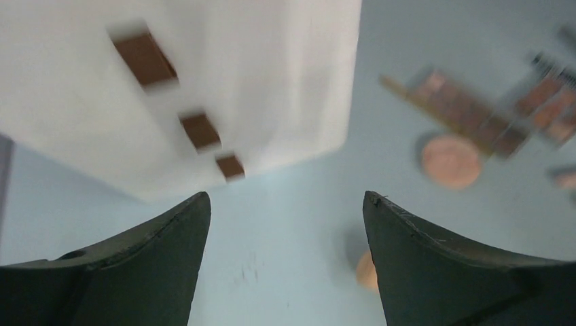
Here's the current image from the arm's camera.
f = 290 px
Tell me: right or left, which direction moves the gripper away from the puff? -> Left
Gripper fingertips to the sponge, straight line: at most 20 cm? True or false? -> True
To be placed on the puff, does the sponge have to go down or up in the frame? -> Up
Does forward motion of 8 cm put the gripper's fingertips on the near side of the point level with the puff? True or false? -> True
